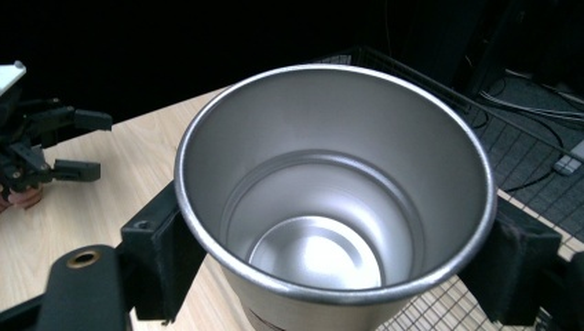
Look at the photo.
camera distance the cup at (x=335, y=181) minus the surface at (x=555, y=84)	-1788 millimeters
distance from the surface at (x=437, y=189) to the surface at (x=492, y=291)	27 millimeters
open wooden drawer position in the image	Not visible
